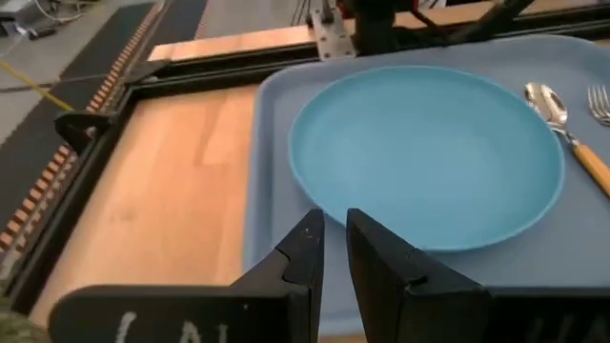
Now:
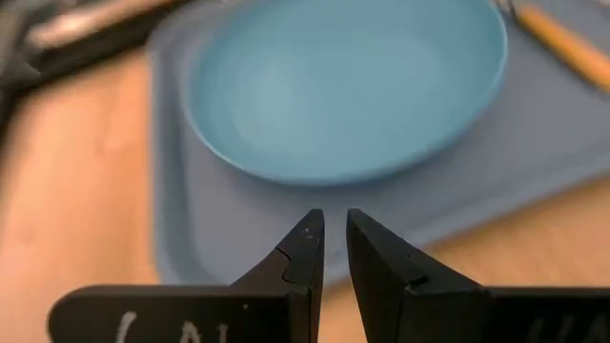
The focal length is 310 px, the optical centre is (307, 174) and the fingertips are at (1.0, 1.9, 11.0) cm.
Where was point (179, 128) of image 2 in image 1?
[272, 163]
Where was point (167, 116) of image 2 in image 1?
[263, 152]
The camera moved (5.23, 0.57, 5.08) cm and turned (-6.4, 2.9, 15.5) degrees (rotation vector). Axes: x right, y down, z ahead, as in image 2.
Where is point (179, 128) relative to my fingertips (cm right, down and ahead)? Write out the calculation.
Match in image 1: (272, 163)
Lens distortion: small
With the camera's turn undone = (272, 163) rotated by (6.4, -2.9, -15.5) degrees = (249, 140)
Parallax in x = 249 - 179 = 70 px
Pixels from centre = 249 - 307 = -58 px
Depth = (focal length * move right - pixels from centre * move ahead) / parallax = (310 * 5.23 - (-58) * 5.08) / 70 = (1621.3 - (-294.64)) / 70 = 1915.94 / 70 = 27.4 cm
Right of the camera ≈ -11.4 cm
Down from the camera ≈ -4.2 cm
From the fingertips = (right, down, depth) - fingertips = (-11.4, -4.2, 27.4) - (1.0, 1.9, 11.0) = (-12.4, -6.1, 16.4) cm
Between the fingers? no
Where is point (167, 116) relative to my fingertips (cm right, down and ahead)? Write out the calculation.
Match in image 1: (263, 152)
Lens distortion: small
With the camera's turn undone = (263, 152) rotated by (6.4, -2.9, -15.5) degrees = (237, 132)
Parallax in x = 237 - 167 = 70 px
Pixels from centre = 237 - 307 = -70 px
Depth = (focal length * move right - pixels from centre * move ahead) / parallax = (310 * 5.23 - (-70) * 5.08) / 70 = (1621.3 - (-355.6)) / 70 = 1976.9 / 70 = 28.2 cm
Right of the camera ≈ -12.9 cm
Down from the camera ≈ -5.4 cm
From the fingertips = (right, down, depth) - fingertips = (-12.9, -5.4, 28.2) - (1.0, 1.9, 11.0) = (-13.9, -7.3, 17.2) cm
Between the fingers? no
